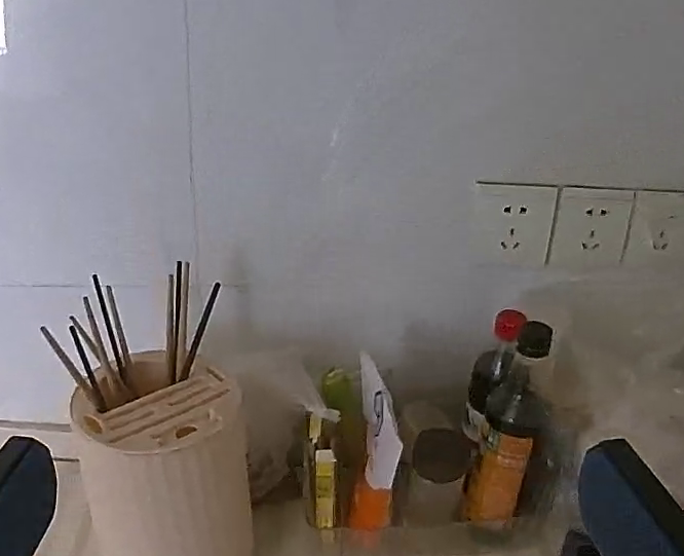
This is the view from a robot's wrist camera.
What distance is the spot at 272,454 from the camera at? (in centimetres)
46.3 centimetres
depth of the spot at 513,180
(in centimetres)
42.6 centimetres
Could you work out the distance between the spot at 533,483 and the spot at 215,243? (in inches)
11.3 inches
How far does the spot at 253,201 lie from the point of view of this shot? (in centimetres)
41.8 centimetres
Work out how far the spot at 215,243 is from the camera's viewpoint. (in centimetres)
42.8 centimetres
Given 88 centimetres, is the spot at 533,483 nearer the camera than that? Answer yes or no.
yes
